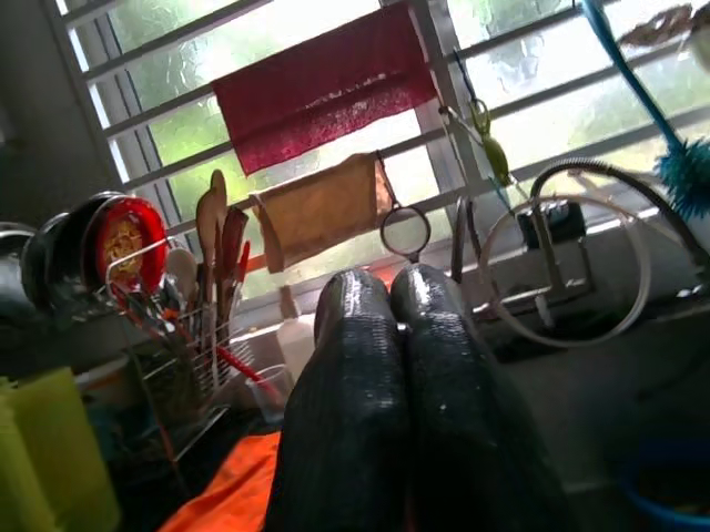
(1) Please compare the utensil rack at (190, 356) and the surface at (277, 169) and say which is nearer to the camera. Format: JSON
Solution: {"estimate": "utensil rack at (190, 356)"}
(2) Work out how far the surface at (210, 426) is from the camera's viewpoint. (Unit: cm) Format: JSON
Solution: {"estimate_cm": 69.5}
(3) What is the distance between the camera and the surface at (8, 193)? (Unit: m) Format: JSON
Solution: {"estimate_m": 0.811}
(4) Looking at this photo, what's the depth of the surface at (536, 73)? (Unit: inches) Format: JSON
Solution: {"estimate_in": 27.5}
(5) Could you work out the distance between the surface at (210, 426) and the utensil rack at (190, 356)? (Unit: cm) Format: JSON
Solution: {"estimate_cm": 15.0}
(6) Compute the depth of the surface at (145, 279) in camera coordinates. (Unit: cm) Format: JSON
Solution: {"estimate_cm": 68.3}
